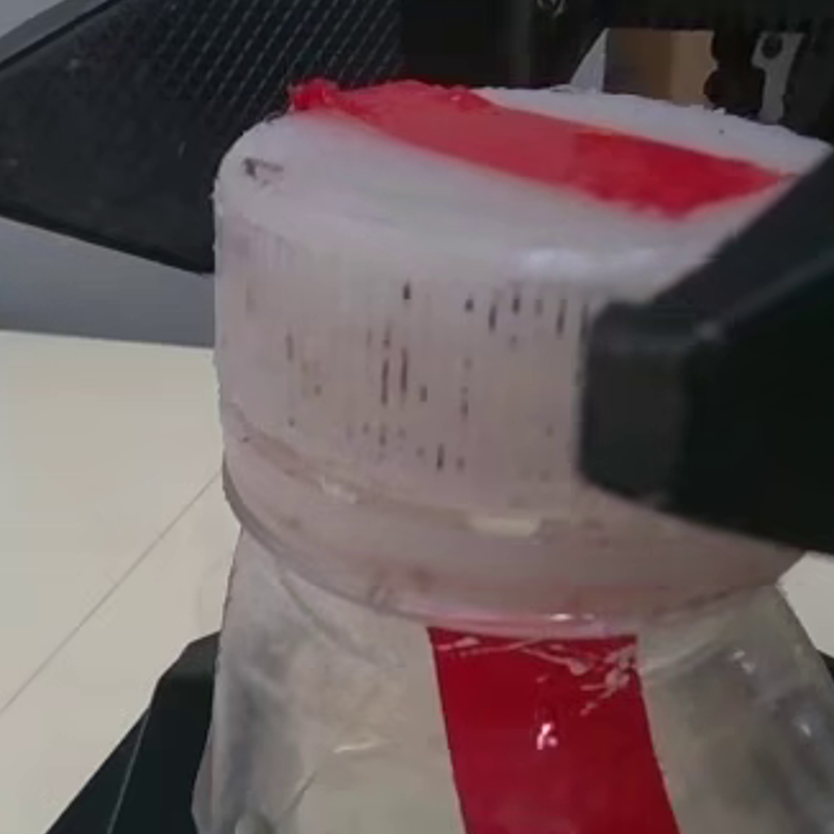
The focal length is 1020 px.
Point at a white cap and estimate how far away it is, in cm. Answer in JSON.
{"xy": [454, 390], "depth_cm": 5.5}
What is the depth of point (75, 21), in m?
0.092
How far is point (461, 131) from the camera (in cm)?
6.6
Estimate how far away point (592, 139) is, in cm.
6.4
